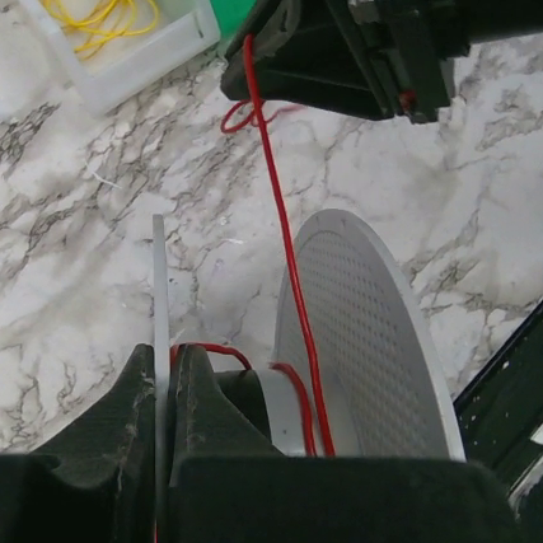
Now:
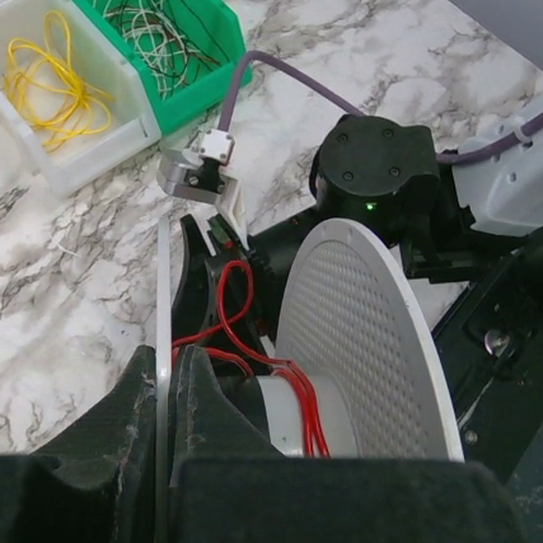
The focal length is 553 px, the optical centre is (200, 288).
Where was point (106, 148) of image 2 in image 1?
[151, 51]
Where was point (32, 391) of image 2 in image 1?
[64, 348]
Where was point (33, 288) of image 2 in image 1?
[65, 225]
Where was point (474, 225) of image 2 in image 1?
moved
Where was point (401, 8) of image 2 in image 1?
out of view
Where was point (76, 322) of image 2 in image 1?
[116, 267]
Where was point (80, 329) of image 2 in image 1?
[120, 276]
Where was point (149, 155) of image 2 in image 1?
[205, 63]
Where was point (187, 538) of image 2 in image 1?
on the gripper
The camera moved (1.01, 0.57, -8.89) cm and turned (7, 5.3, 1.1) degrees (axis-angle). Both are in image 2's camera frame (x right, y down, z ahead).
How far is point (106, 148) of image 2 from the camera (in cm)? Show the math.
In image 1: (151, 51)
Lens distortion: small
Without the rotation = (151, 51) rotated by (-7, -5.3, -1.1) degrees = (98, 126)
Disparity in y = 126 - 148 = -22 px
Pixels from centre = 126 - 288 = -162 px
Depth = (focal length * move down - pixels from centre * move ahead) / disparity = (553 * 0.57 - (-162) * (-8.89)) / (-22) = (315.21 - 1440.18) / (-22) = -1124.97 / (-22) = 51.1 cm
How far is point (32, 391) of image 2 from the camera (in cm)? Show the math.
In image 1: (64, 348)
Lens distortion: small
Without the rotation = (64, 348) rotated by (-7, -5.3, -1.1) degrees = (7, 424)
Disparity in y = 424 - 391 = 33 px
Pixels from centre = 424 - 288 = 136 px
Depth = (focal length * move down - pixels from centre * move ahead) / disparity = (553 * 0.57 - 136 * (-8.89)) / 33 = (315.21 - (-1209.04)) / 33 = 1524.25 / 33 = 46.2 cm
